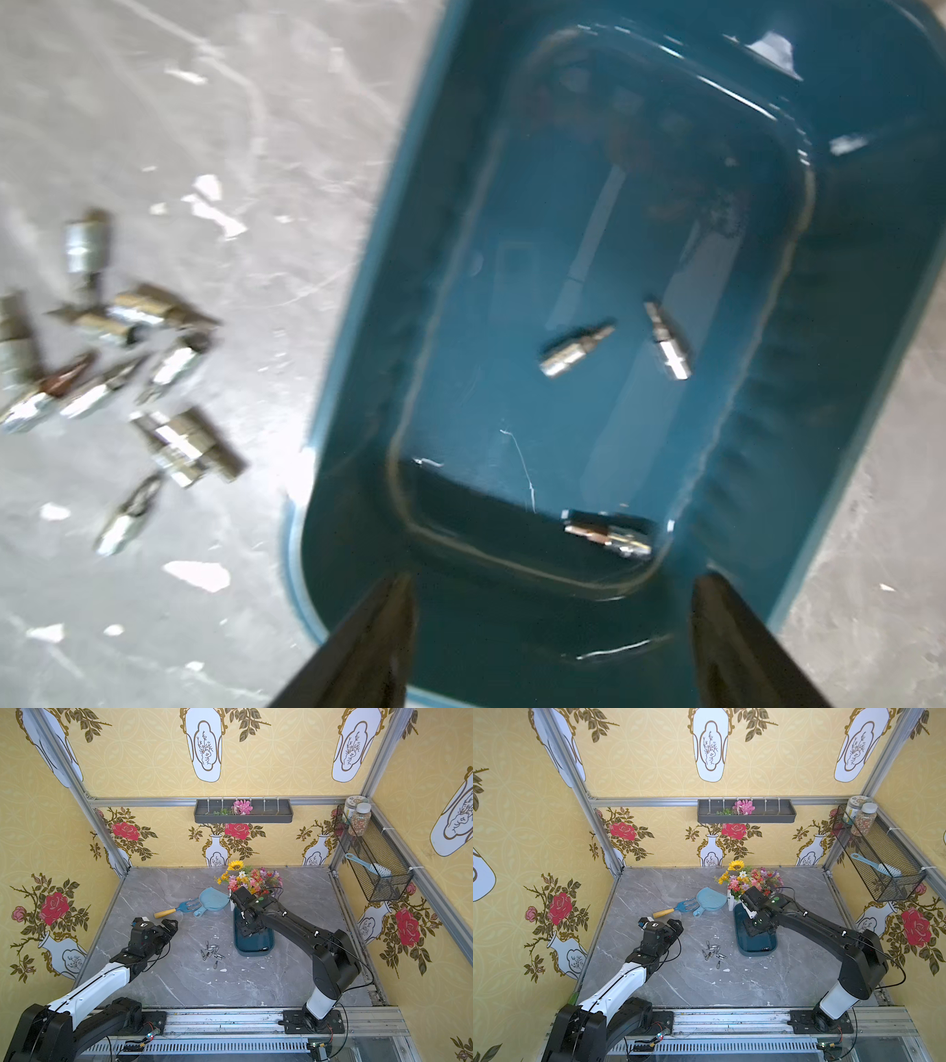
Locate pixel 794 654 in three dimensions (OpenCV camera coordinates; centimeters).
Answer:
(16.8, 14.7, 22.5)

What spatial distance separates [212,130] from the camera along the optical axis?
0.201 metres

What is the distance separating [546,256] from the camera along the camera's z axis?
195 mm

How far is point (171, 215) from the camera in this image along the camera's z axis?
209mm

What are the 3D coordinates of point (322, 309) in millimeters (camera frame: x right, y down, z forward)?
(-62, -18, 210)

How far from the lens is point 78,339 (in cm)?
22.2

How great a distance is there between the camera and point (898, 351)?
129mm

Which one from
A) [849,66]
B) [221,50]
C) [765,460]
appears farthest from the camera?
[221,50]

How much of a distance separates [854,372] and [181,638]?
0.996 feet

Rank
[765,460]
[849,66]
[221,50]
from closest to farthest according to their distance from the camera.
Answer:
[849,66]
[765,460]
[221,50]

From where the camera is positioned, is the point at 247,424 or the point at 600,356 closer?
the point at 600,356

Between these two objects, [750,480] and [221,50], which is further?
[221,50]

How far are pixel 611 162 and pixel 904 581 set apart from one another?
0.823 ft

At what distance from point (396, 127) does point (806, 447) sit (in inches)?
7.67

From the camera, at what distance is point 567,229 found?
192 millimetres

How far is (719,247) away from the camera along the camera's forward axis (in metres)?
0.186

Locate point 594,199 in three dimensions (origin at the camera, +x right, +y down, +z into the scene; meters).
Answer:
(0.052, -0.061, 0.188)

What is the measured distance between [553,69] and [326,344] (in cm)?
14.3

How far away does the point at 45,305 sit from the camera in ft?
0.722

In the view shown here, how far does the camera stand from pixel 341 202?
201 mm

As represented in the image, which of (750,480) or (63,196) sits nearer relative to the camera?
(750,480)
